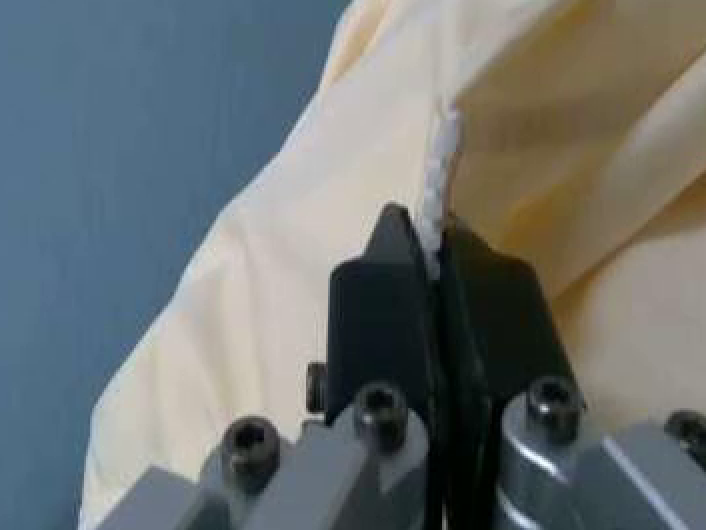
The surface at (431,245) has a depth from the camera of 13.2 centimeters.
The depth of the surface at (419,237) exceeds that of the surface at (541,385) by 3.6 centimeters.
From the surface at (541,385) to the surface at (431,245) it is 4.0 centimeters.
